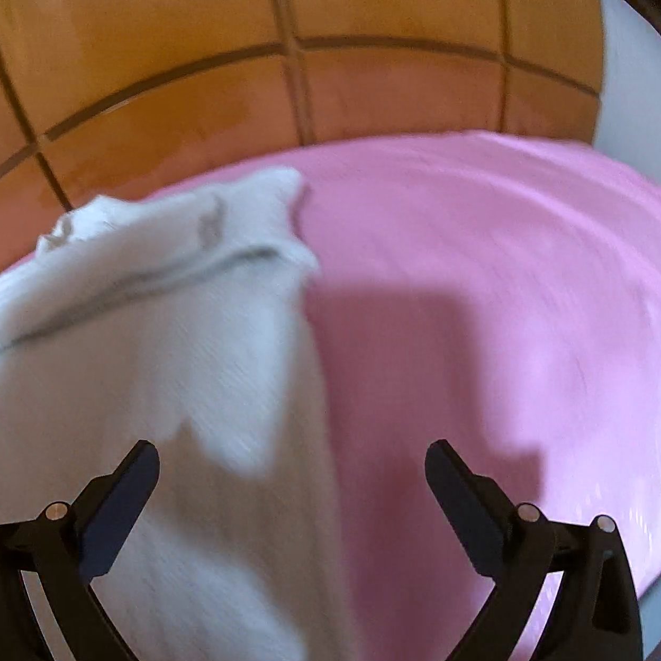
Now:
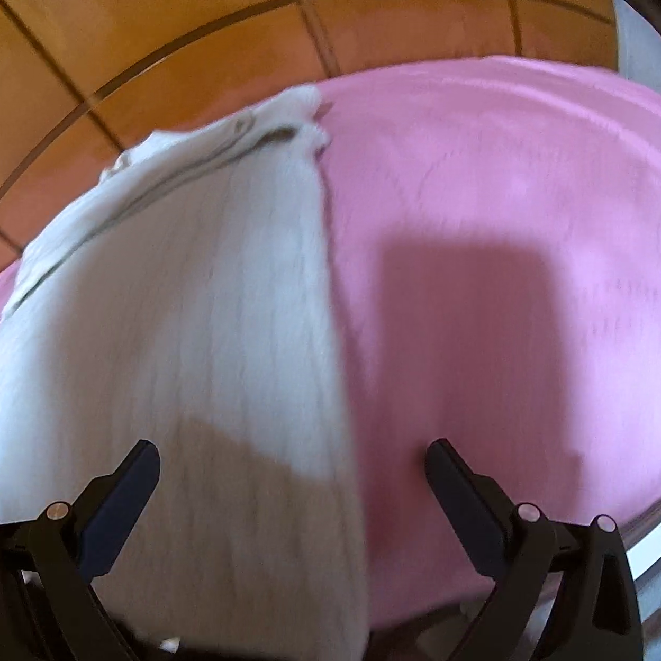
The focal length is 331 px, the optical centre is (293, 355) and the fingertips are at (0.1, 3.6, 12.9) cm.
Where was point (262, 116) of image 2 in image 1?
[233, 221]
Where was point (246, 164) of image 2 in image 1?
[215, 287]
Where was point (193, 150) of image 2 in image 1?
[143, 250]
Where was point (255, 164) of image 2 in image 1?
[227, 290]
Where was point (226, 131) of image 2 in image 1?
[186, 233]
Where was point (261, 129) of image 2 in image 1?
[232, 247]
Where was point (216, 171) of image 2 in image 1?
[175, 291]
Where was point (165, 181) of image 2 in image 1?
[107, 293]
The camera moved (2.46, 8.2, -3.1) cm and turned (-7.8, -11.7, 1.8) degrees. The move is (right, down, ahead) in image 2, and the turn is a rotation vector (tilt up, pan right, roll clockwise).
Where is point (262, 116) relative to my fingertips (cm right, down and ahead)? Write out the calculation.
In image 1: (233, 221)
Lens distortion: too large to triangulate
Depth by eye: about 21.5 cm
Right of the camera: about -2.5 cm
Down from the camera: about -19.2 cm
Offset = (right, down, depth) - fingertips = (-2.5, -19.2, 21.5) - (0.1, 3.6, 12.9) = (-2.6, -22.8, 8.6) cm
Would closing now pinch that exact spot? no
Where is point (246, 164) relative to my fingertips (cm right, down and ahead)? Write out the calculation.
In image 1: (215, 287)
Lens distortion: too large to triangulate
Depth by eye: about 21.2 cm
Right of the camera: about -3.5 cm
Down from the camera: about -14.0 cm
Offset = (right, down, depth) - fingertips = (-3.5, -14.0, 21.2) - (0.1, 3.6, 12.9) = (-3.6, -17.6, 8.3) cm
Would closing now pinch that exact spot? no
